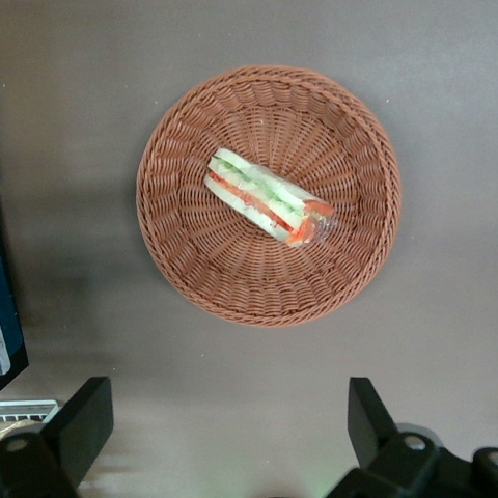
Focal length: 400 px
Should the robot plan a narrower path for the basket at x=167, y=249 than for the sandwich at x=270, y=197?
No.
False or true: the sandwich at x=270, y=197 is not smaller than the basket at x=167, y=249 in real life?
False.
